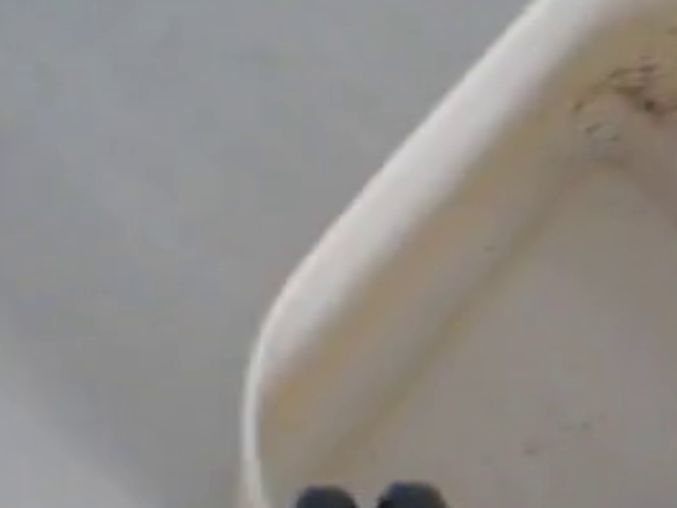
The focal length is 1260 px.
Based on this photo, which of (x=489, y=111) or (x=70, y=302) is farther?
(x=70, y=302)

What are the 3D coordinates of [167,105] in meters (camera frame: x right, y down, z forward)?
(-0.058, -0.051, 0.432)

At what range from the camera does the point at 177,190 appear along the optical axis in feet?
1.384

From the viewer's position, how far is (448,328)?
417mm

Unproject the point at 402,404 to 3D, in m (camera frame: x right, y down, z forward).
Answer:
(0.021, 0.049, 0.405)

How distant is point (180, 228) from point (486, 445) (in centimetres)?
12.3

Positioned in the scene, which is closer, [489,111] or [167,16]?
[489,111]

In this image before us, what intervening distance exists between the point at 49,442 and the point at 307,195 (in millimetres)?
117

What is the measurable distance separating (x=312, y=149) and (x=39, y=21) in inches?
4.07

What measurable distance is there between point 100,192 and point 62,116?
0.031 meters

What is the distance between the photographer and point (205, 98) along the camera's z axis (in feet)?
1.429

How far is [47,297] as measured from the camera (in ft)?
1.321

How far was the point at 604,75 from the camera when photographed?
430mm

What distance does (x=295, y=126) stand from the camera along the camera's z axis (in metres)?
0.436

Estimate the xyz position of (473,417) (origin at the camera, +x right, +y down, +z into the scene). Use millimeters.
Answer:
(44, 53, 407)

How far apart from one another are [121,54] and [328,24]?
74 mm

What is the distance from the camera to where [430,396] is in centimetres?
40.7

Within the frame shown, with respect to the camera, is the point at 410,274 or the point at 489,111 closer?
the point at 489,111

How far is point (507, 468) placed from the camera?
403 mm

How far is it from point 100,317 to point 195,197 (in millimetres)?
52

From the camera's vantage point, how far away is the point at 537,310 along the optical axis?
0.424 metres
